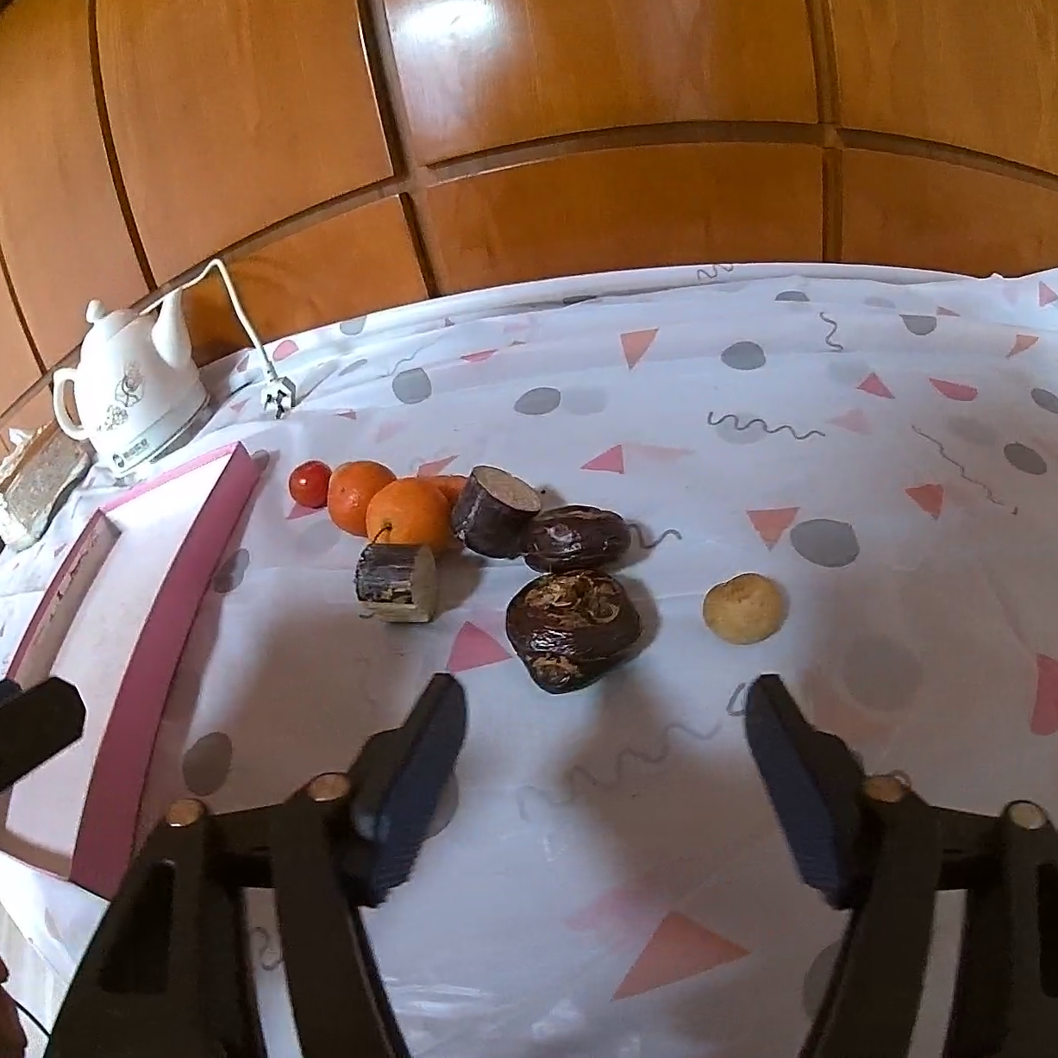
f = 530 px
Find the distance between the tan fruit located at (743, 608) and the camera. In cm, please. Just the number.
17.6
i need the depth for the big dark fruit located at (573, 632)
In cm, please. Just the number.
17.5
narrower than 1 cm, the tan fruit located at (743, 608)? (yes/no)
No.
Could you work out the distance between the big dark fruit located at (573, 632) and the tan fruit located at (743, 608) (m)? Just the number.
0.058
